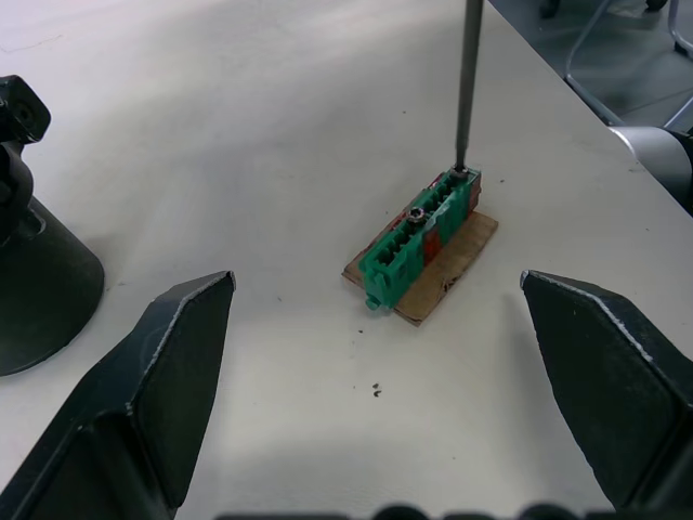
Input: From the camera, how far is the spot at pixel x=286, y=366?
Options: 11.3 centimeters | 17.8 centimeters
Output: 11.3 centimeters
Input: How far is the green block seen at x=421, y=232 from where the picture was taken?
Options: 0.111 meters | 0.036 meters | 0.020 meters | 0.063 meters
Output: 0.111 meters
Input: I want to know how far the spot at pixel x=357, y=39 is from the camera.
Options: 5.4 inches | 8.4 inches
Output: 8.4 inches
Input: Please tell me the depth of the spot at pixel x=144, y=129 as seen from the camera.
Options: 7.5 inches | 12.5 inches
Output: 7.5 inches
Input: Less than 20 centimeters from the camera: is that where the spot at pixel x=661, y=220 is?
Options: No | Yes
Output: Yes
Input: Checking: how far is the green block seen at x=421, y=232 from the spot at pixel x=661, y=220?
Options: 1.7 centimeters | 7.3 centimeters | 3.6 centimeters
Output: 7.3 centimeters
